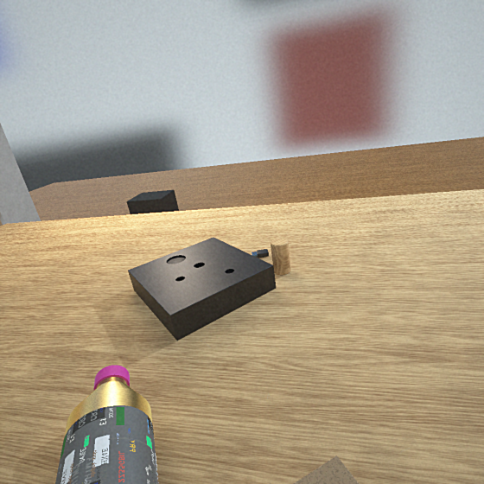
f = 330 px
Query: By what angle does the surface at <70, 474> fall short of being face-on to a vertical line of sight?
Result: 25°.
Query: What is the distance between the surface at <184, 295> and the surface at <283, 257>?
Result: 0.16 meters.
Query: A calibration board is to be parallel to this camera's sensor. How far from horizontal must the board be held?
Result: 67°.
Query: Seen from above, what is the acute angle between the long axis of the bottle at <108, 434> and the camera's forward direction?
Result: 15°.
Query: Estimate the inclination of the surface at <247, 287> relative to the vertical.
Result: 0°.
